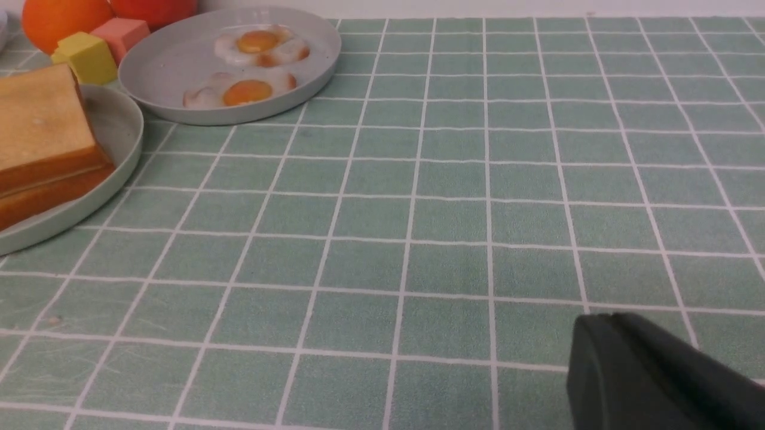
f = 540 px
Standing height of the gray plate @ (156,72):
2.0 centimeters
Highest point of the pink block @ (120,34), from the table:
3.7 centimeters
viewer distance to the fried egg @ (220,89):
45.0 centimeters
